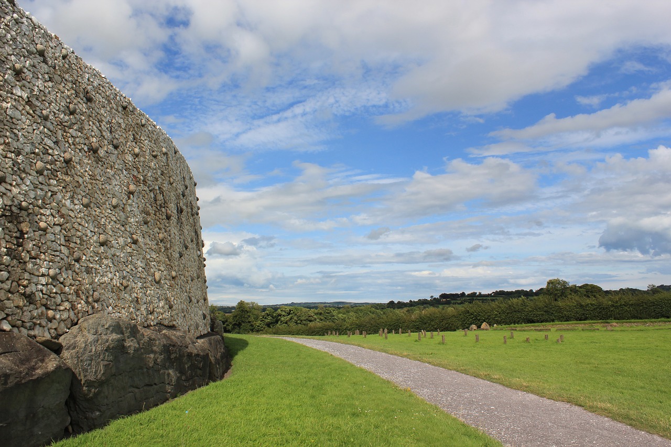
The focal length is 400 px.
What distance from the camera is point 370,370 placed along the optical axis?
724 inches

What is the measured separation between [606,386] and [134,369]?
51.1 ft

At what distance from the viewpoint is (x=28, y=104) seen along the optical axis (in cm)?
933

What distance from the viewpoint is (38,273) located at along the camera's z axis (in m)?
8.74

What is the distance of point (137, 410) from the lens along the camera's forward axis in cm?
1016

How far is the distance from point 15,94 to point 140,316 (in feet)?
22.3

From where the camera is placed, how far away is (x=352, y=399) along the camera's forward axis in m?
12.3

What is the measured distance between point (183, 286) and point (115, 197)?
5984mm

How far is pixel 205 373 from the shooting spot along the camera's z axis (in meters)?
14.2

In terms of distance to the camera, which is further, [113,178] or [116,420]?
[113,178]

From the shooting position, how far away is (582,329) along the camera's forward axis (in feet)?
141

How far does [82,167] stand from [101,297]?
138 inches

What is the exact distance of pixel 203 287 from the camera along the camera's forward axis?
2150cm

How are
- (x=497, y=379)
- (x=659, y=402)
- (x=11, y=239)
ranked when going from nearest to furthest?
(x=11, y=239) → (x=659, y=402) → (x=497, y=379)

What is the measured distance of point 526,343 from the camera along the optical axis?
104 ft

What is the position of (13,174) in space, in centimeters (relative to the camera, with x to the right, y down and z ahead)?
(-690, -106, 863)

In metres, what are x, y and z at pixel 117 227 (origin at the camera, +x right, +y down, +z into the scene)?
(-6.56, 0.13, 12.12)

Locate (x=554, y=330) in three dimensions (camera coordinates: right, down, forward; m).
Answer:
(23.61, 11.57, 43.31)

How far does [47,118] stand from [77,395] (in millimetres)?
6522

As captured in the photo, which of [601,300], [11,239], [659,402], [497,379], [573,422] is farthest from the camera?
[601,300]

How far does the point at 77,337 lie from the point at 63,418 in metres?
1.66

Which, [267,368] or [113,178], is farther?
[267,368]
